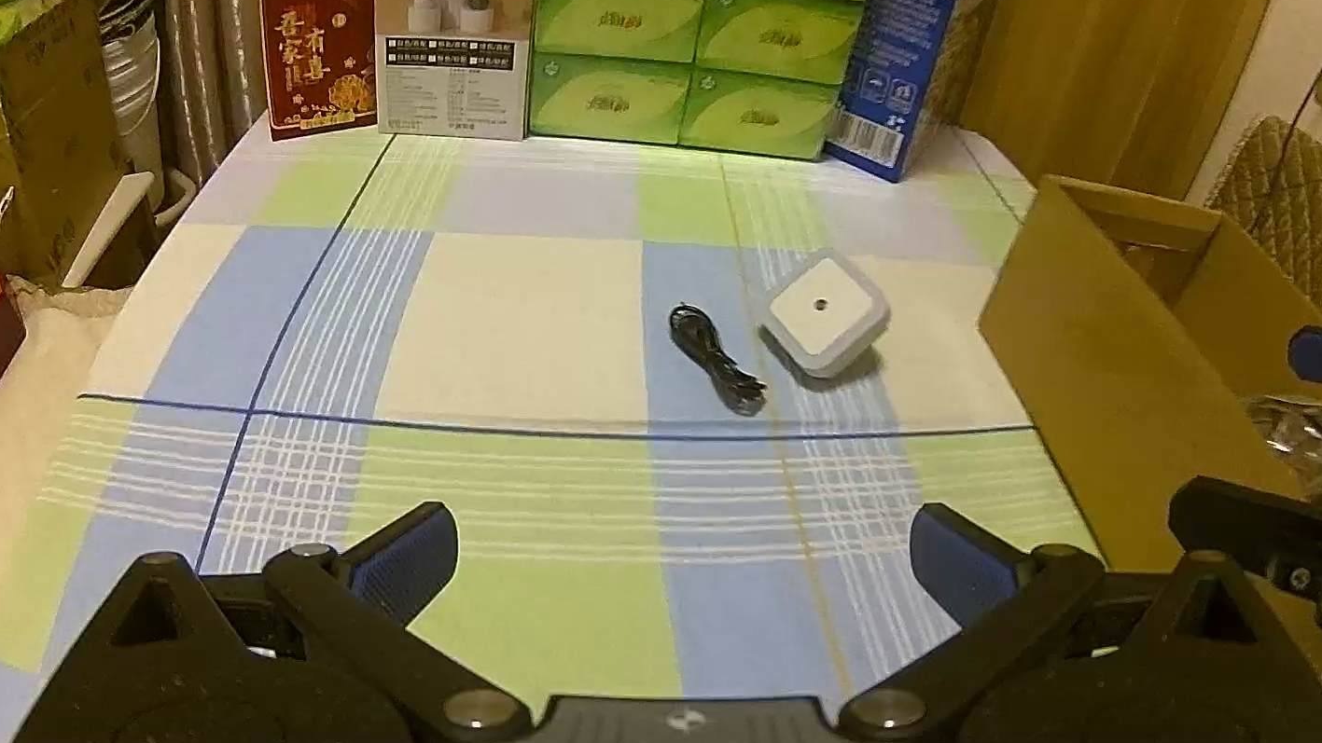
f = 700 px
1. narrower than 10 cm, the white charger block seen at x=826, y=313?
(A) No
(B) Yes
B
